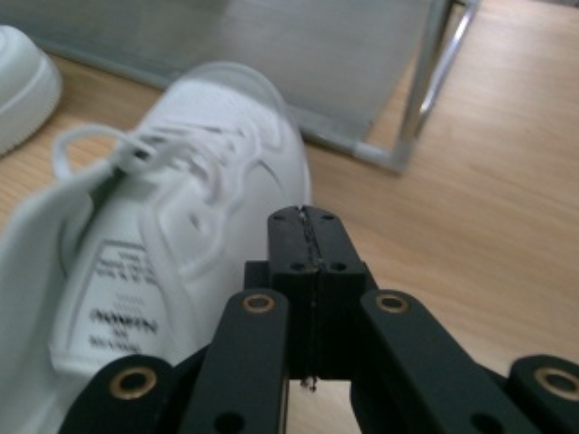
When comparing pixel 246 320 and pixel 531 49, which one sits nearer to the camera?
pixel 246 320

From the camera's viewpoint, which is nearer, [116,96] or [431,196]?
[431,196]

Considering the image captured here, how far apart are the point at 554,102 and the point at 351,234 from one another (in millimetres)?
209

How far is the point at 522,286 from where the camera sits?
21.8 cm

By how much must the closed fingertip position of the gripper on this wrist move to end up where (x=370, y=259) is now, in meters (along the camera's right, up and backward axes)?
(0.043, -0.018, -0.113)

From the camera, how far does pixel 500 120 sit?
0.299 metres

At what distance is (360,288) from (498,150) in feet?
0.808

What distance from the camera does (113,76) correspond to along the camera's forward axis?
32.5 cm

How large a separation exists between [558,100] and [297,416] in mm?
305

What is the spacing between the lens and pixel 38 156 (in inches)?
10.56

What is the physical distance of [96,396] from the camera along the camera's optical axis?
0.051m

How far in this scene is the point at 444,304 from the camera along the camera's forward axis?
21.0 centimetres

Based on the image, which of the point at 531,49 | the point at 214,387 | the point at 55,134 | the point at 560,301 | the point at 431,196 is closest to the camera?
the point at 214,387

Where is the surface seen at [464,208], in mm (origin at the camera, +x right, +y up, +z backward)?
(107, 5, -249)

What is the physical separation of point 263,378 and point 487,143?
0.281 m

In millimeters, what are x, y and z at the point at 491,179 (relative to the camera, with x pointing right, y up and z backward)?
(131, 24, -263)

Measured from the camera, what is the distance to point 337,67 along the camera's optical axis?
33.3cm

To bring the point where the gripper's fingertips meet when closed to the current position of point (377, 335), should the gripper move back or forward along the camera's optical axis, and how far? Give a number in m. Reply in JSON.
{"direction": "back", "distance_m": 0.048}

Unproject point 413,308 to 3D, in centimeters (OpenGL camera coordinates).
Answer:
(2.2, -1.6, -7.1)

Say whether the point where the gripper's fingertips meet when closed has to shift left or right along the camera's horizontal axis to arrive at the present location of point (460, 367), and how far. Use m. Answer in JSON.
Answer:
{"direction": "right", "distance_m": 0.022}

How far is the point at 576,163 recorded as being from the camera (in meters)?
0.274

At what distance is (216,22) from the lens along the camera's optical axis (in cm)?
37.6

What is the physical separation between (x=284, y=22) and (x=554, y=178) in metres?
0.264

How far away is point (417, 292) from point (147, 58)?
0.293 meters

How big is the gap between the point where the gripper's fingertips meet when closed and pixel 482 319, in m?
0.141

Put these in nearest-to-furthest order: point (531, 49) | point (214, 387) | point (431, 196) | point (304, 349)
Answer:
point (214, 387), point (304, 349), point (431, 196), point (531, 49)
